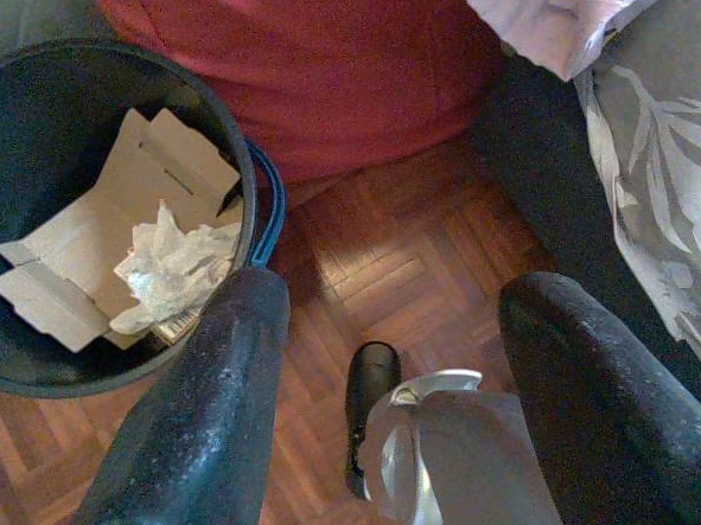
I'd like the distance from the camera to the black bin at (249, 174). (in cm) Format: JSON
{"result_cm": 37.9}

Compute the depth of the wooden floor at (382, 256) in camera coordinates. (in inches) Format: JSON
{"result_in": 26.0}

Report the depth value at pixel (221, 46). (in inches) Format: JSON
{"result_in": 16.0}

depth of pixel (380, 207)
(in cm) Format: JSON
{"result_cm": 66.9}

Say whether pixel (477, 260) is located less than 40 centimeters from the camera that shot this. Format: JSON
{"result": false}

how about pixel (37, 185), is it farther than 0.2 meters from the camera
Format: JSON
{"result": true}

